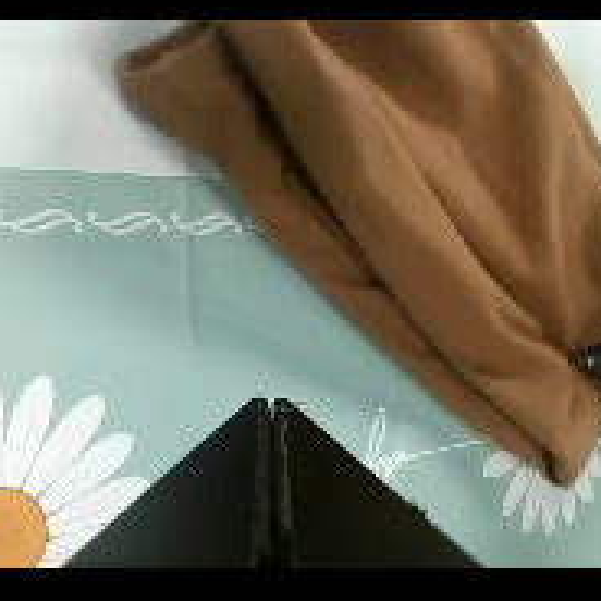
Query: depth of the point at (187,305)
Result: 323 millimeters
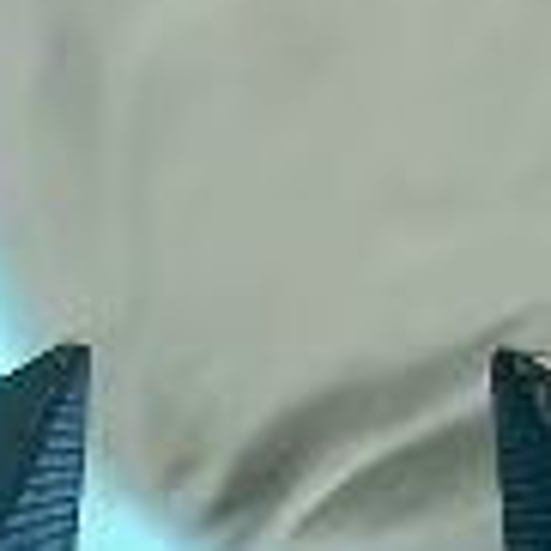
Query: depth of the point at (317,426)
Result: 323 millimeters
